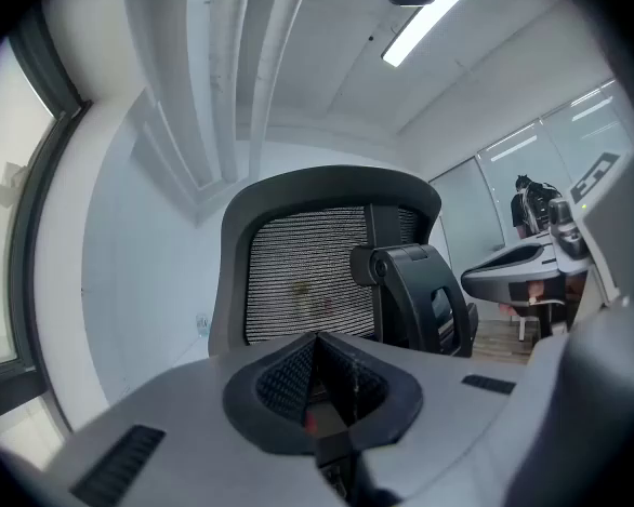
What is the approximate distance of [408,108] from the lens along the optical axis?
1.572 metres

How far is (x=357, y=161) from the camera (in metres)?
1.808

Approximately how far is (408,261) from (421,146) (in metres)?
3.021

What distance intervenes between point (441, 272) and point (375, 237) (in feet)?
0.187

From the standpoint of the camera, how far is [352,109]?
1657 millimetres

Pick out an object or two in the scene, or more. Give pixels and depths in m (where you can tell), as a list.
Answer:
- chair (301, 275)
- armrest (423, 293): 0.094 m

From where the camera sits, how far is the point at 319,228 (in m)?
0.129

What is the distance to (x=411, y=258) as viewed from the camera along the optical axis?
0.105 m

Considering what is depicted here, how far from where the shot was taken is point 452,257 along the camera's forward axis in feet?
6.966

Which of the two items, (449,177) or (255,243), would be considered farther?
(449,177)

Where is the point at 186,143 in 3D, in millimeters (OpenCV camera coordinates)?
(-713, -605, 635)

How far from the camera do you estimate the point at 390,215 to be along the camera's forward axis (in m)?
0.129

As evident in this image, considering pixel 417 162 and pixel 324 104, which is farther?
pixel 417 162

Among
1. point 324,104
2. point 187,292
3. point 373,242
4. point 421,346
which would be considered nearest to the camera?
point 421,346

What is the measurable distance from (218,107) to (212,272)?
99.9 centimetres

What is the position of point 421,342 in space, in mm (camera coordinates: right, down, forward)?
(62, 52, 81)

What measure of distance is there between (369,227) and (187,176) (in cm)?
123.9

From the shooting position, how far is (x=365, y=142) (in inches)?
77.20
